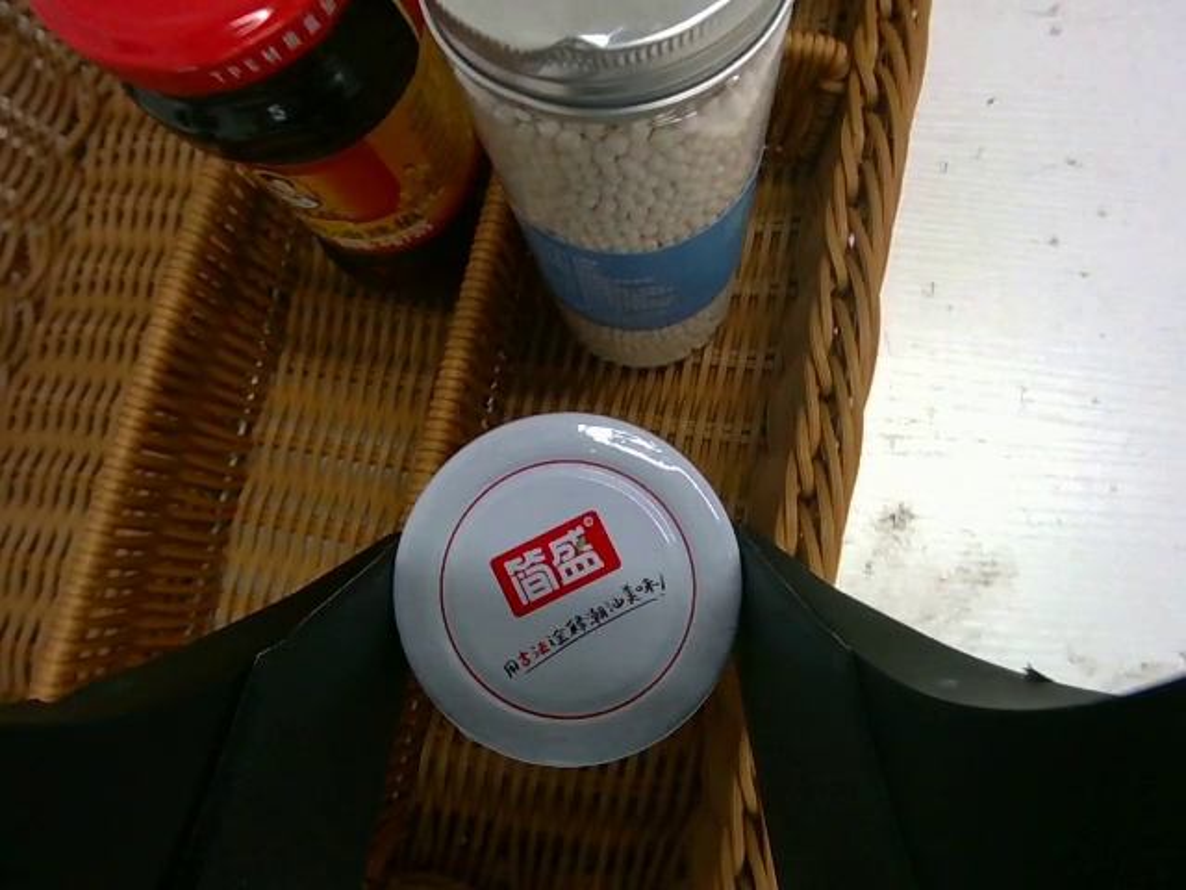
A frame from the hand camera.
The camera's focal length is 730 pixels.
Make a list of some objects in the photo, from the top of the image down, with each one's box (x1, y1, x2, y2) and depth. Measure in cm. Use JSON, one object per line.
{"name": "brown wicker basket", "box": [0, 0, 930, 890], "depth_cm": 22.3}
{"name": "clear jar of white beads", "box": [424, 0, 791, 367], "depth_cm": 11.3}
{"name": "glass jar with red lid", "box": [32, 0, 484, 284], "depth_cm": 14.8}

